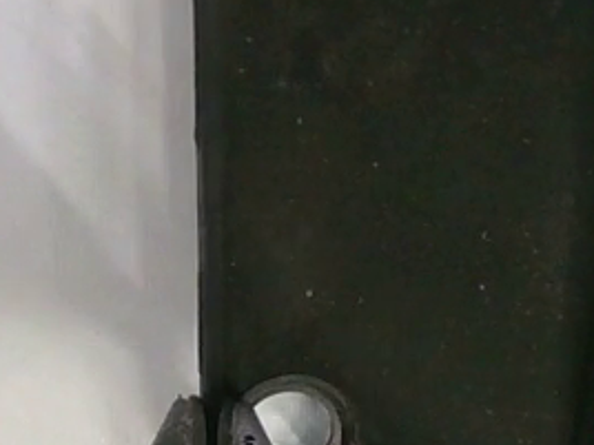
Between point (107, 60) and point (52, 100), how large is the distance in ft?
0.04

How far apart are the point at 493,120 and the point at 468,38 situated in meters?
0.01

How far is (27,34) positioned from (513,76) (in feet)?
0.26

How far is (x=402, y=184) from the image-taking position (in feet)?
0.48

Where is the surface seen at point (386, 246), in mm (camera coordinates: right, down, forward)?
(15, 4, 148)

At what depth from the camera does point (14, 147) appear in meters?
0.14

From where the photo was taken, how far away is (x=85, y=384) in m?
0.15

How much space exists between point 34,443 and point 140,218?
48 millimetres

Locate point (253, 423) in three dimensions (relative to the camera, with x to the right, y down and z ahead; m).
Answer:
(-0.007, 0.030, 0.128)

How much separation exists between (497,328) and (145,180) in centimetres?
6.6

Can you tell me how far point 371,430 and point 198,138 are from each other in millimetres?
60

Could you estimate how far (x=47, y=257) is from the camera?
14.8cm

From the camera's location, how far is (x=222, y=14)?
0.14 m

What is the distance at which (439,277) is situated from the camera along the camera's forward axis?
0.15 meters

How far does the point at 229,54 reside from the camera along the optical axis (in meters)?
0.14

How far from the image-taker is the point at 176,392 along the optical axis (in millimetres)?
155

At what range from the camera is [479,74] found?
0.474ft

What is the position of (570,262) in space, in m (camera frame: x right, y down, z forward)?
(0.046, 0.007, 0.152)
